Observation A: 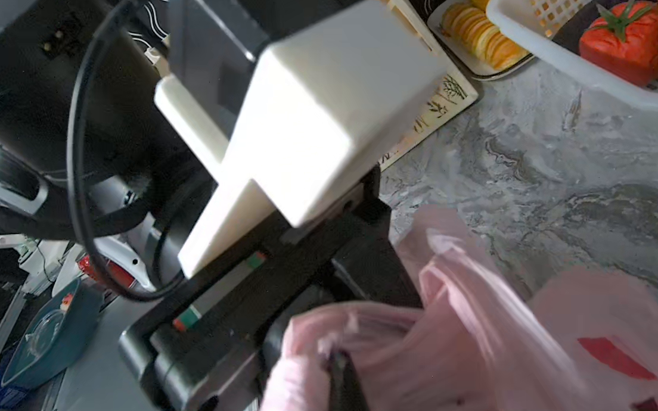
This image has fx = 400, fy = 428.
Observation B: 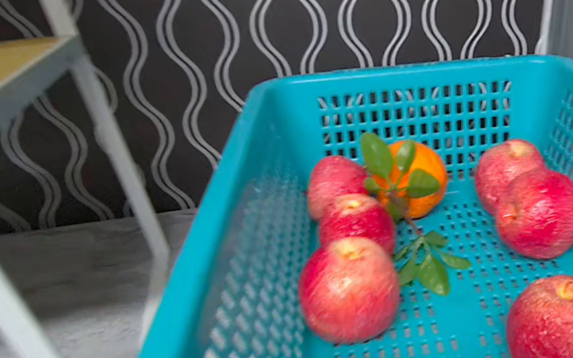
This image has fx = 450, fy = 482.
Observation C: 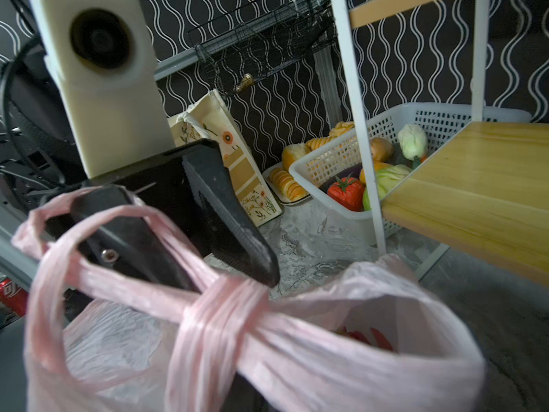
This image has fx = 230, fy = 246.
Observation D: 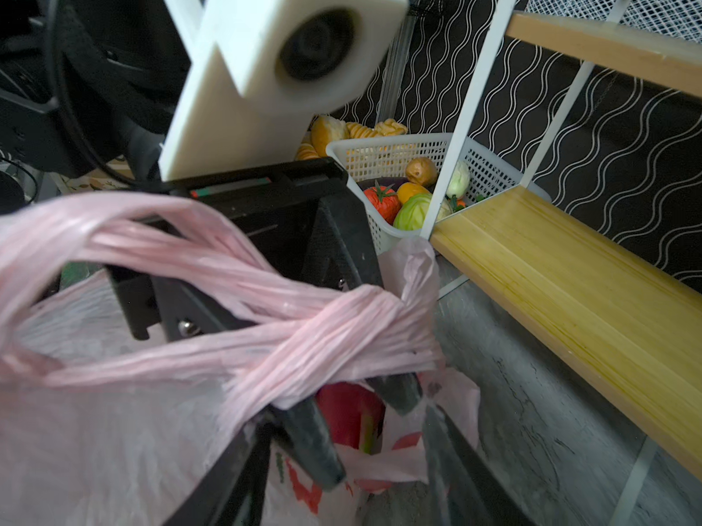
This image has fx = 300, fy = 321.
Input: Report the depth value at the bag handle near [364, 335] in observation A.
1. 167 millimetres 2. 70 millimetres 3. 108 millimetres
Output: 3. 108 millimetres
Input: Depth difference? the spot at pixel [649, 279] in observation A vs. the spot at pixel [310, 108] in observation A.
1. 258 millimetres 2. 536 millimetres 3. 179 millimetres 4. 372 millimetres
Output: 1. 258 millimetres
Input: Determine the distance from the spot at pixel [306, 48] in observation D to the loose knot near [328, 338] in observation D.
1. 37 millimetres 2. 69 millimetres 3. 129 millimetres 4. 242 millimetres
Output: 2. 69 millimetres
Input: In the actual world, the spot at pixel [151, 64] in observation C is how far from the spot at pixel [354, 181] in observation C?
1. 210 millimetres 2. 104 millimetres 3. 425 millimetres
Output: 3. 425 millimetres
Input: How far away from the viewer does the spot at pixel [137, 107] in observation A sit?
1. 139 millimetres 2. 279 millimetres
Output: 1. 139 millimetres
